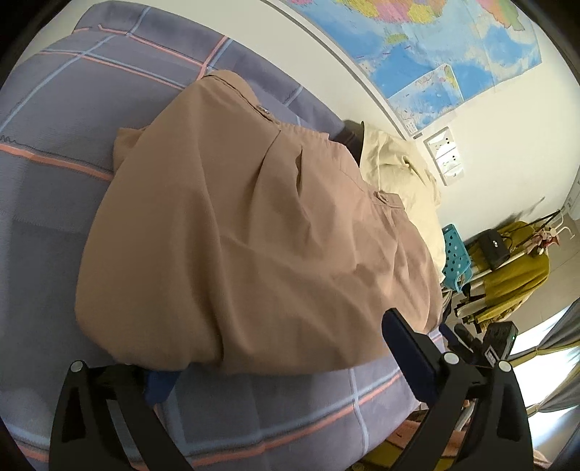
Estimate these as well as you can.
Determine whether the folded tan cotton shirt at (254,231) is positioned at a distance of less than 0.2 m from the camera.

yes

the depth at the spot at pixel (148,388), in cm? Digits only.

5.5

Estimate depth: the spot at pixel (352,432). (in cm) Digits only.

13.4

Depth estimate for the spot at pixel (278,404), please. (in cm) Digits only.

11.4

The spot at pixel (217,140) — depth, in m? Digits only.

0.126

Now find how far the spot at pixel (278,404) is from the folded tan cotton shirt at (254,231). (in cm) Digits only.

10.9

